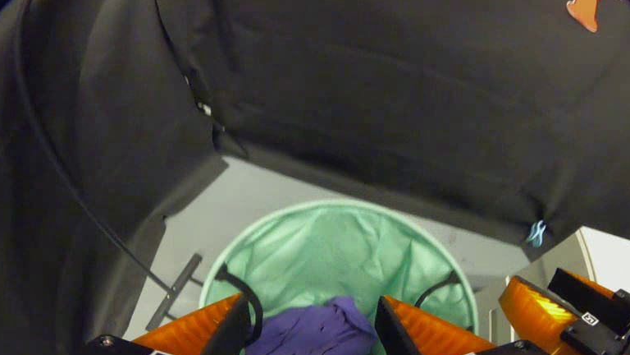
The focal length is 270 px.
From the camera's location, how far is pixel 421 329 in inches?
3.89

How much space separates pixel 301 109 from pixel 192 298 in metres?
0.708

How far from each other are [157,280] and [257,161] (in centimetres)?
62.0

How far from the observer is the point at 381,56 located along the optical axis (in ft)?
2.008

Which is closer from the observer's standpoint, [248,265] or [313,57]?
[248,265]

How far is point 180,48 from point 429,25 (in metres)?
0.728

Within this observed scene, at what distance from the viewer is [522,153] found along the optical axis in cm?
66.1

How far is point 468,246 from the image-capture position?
890 millimetres

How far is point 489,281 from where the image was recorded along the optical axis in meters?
0.775

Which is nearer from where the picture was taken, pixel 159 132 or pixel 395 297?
pixel 395 297

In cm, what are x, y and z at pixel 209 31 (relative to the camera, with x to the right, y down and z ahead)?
(-32.1, -51.3, 64.4)

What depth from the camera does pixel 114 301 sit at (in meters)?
0.501

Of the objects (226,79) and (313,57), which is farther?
(226,79)

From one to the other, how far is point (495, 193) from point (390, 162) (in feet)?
1.440

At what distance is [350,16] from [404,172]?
1.994ft

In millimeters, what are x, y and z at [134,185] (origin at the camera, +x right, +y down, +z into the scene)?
(-552, 18, 665)

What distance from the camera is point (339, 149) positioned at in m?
0.900

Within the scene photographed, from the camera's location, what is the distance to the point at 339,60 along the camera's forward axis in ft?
2.143

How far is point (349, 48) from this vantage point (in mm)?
619

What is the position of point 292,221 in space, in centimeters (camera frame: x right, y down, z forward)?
(-3.2, 7.1, 36.9)

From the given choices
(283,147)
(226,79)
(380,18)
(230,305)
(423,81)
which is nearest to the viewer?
(230,305)

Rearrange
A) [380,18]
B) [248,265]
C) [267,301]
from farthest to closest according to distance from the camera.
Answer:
[380,18], [267,301], [248,265]

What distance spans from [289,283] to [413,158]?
622 millimetres
